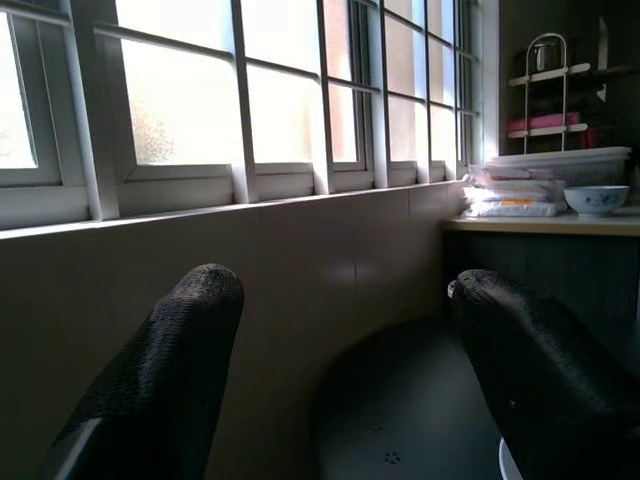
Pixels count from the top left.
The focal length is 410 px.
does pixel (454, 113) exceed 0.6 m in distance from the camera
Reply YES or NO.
YES.
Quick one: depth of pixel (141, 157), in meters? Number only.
0.465
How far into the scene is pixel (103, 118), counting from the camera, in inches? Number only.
15.6
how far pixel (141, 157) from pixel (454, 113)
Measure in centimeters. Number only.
79.8
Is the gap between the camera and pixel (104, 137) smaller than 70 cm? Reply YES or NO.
YES.
